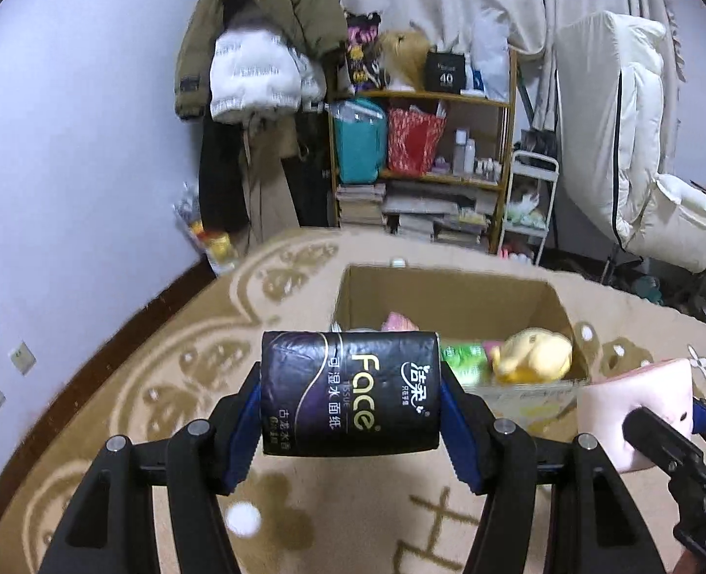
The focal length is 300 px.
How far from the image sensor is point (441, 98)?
89.9cm

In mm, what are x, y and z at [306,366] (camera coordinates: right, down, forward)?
(-16, 27, 101)

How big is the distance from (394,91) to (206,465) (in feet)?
3.848

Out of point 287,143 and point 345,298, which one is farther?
point 287,143

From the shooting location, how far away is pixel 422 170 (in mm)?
1075

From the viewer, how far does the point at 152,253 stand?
102.7cm

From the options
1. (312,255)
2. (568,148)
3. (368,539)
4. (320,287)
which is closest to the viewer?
(368,539)

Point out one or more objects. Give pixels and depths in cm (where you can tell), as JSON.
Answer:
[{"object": "green pack", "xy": [463, 357], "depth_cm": 32.1}, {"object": "yellow plush", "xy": [532, 357], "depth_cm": 20.0}, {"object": "pale wall", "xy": [62, 166]}, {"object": "beige rug", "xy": [160, 386], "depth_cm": 32.7}, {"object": "small white cart", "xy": [532, 200], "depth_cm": 102.1}, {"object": "black tissue pack", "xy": [351, 394], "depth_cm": 9.8}]

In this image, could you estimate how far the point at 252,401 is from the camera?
0.091 metres

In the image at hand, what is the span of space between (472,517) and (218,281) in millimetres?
539

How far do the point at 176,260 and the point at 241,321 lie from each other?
37.46 inches

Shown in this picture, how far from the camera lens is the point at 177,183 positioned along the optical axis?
105.3 centimetres

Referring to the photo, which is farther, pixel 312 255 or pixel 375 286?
pixel 312 255

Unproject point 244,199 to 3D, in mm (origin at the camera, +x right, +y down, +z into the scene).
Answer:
(-427, -346, 1110)

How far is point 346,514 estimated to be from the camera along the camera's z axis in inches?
8.59

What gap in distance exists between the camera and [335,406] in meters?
0.096

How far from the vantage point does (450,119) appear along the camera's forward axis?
106.3cm

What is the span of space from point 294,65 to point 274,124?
1.004 ft
